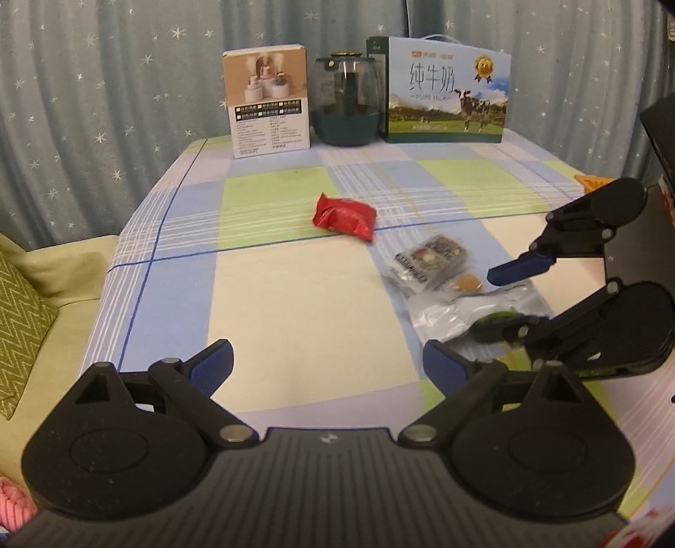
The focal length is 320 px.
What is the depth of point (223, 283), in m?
0.271
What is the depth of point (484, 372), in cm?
8.3
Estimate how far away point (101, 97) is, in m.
0.522
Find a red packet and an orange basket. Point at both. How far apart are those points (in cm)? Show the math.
Red packet: at (345, 216), depth ≈ 30.7 cm
Orange basket: at (591, 183), depth ≈ 30.8 cm
Difference across the image ≈ 35.0 cm
Depth difference = 30.8 − 30.7 = 0.1 cm
Total distance = √(difference across the image² + depth difference²) = √(35.0² + 0.1²) = 35.0 cm
